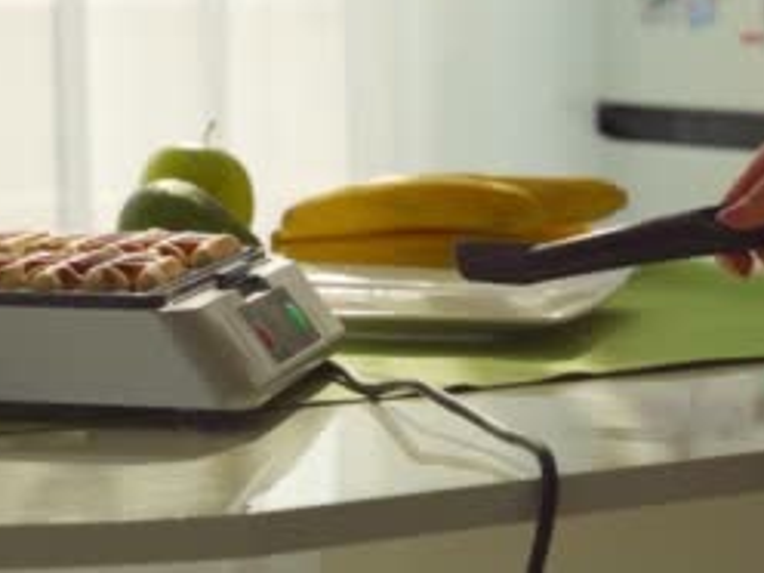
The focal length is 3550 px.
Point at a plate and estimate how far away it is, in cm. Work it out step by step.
Location: (451, 300)
Opposite edges: (321, 297), (605, 300)
Size in the image = sqrt((605 - 321)**2 + (300 - 297)**2) = 284 px
Real size ~ 17.5 cm
Depth = focal length * real size / size in the image = 3550 * 17.5 / 284 = 218.8 cm
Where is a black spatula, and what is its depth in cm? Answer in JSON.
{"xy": [679, 232], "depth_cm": 194.4}
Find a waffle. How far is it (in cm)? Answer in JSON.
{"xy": [7, 257], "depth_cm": 201.8}
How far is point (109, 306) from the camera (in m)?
1.91
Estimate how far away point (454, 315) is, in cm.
216.9
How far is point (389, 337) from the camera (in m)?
2.21
